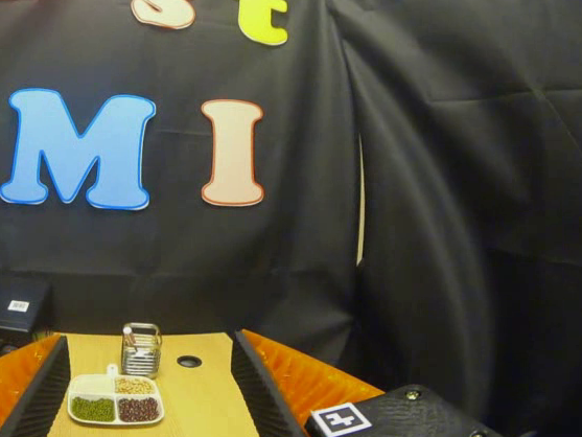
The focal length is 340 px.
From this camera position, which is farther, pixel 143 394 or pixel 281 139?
pixel 281 139

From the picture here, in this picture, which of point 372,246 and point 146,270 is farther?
point 372,246

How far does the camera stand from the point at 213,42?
0.93 meters

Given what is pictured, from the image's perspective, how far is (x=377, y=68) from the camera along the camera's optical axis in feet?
3.97

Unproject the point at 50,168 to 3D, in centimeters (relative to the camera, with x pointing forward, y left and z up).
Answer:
(61.2, 54.5, 13.1)

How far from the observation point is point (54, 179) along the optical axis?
0.62 meters

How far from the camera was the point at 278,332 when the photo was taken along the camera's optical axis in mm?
1018

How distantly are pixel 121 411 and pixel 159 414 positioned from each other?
0.213 ft

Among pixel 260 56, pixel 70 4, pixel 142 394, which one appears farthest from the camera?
pixel 260 56

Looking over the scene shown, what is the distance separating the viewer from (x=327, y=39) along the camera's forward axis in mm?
1270

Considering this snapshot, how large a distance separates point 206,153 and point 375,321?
0.85 meters

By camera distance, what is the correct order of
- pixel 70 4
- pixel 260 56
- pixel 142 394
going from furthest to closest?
pixel 260 56, pixel 70 4, pixel 142 394

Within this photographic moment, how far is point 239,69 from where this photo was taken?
97.1cm

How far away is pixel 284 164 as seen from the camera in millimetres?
1039

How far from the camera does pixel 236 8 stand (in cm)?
102.0

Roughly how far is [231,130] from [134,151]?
0.30 metres

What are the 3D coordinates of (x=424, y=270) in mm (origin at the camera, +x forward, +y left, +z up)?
(997, -443, -180)

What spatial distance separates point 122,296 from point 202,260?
0.23 metres

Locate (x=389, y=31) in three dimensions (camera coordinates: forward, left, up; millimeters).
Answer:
(1164, -506, 821)

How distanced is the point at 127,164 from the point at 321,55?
3.126ft

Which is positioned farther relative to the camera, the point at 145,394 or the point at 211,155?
the point at 211,155

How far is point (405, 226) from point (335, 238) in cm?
25.1

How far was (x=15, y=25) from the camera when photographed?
0.53 metres
